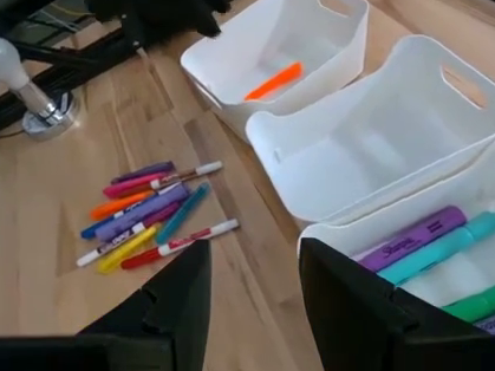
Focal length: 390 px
the purple marker at (x=432, y=227) camera depth: 31.8 cm
the blue marker at (x=190, y=203) side relative to gripper (left/right): left
the red marker at (x=149, y=256) separation from fingertips: 32.2 cm
the blue marker at (x=190, y=203) along-axis offset from the fingertips: 30.5 cm
the purple marker at (x=432, y=227) offset from gripper (L/R): 16.2 cm to the right
